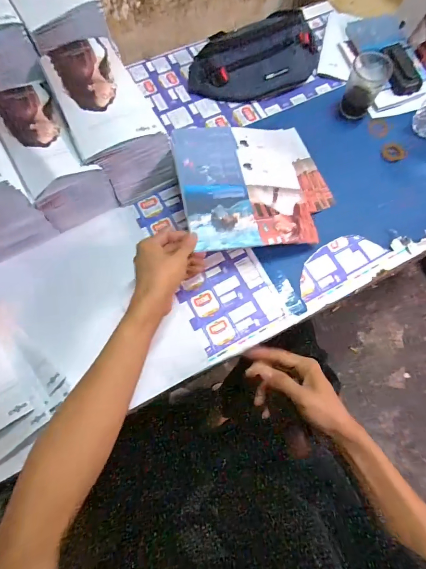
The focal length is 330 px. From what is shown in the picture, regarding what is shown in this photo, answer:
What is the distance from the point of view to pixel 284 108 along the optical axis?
637 millimetres

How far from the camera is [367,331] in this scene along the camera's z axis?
4.304 ft

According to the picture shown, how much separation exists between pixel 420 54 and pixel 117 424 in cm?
83.8

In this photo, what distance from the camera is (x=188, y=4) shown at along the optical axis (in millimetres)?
688

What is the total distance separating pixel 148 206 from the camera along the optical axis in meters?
0.560

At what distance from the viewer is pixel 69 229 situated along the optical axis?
53.1cm

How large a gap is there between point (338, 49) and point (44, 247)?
68.9cm

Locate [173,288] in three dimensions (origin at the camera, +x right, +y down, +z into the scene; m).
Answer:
(-0.048, 0.004, 0.406)

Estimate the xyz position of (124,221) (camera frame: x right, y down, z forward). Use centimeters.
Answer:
(-14.4, -10.3, 54.2)

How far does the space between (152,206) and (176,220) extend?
48 millimetres

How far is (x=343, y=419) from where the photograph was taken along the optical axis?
0.383 m

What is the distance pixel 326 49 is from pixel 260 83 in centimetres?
17.9

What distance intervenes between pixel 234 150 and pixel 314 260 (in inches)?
8.65

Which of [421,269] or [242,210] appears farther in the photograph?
[421,269]

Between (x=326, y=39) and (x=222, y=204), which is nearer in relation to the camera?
(x=222, y=204)

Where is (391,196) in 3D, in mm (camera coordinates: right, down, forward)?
(322, -160, 587)

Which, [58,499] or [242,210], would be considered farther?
[242,210]

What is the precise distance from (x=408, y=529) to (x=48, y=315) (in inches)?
21.24

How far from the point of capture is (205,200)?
49.1 cm

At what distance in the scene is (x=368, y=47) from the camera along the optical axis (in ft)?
2.131

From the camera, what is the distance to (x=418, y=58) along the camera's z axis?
636 mm

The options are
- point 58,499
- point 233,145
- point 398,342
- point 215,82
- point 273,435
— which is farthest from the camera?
point 398,342

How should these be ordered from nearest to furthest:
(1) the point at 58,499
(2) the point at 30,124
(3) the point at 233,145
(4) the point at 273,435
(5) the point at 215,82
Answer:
(1) the point at 58,499 < (4) the point at 273,435 < (2) the point at 30,124 < (3) the point at 233,145 < (5) the point at 215,82
